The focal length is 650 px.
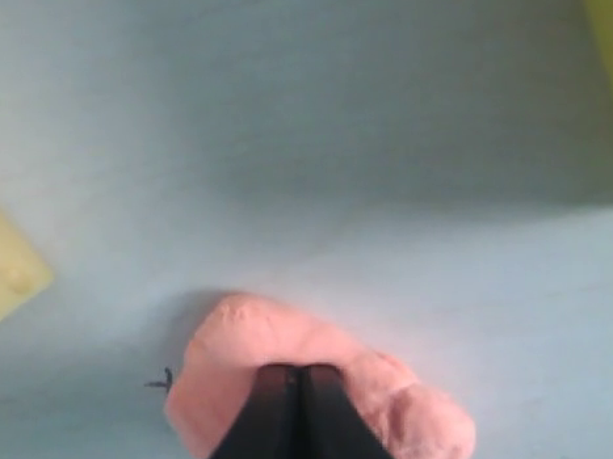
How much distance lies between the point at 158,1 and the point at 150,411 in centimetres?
8.1

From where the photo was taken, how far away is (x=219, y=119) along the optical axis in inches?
4.06

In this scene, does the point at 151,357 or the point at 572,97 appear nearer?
the point at 572,97

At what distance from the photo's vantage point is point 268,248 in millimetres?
112

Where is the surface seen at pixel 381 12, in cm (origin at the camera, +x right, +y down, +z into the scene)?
(1.1, -3.1, 9.3)

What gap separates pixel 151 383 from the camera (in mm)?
130

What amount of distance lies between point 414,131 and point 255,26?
29mm

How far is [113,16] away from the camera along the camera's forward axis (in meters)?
0.098

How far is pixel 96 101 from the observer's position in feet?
0.342

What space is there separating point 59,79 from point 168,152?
0.020 meters

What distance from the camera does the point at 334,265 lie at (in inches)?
4.43

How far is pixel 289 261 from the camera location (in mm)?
113

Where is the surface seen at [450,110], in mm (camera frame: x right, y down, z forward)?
(22, -18, 98)

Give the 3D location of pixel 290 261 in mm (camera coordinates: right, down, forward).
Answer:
(-3, 6, 113)

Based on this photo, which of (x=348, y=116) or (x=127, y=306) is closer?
(x=348, y=116)

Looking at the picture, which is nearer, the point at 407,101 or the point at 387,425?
the point at 407,101

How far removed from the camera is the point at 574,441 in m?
0.122

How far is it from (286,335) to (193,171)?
33 millimetres

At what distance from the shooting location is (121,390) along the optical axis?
0.132m
